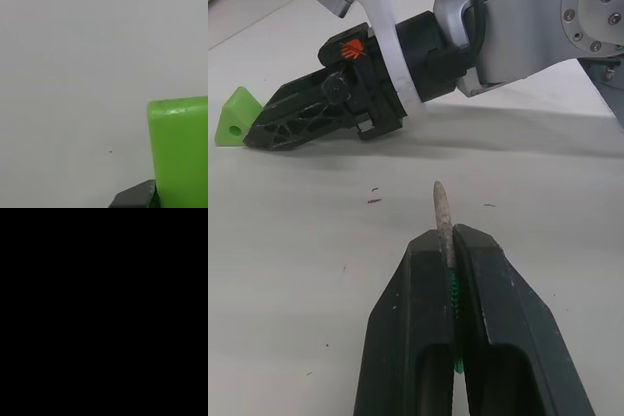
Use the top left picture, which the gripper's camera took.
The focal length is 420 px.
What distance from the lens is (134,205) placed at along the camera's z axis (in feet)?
0.25

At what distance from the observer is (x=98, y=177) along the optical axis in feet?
0.36

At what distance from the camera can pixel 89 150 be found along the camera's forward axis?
0.388ft

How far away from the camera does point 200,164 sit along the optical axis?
0.09 meters

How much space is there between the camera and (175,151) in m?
0.09

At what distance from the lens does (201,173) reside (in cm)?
8.7
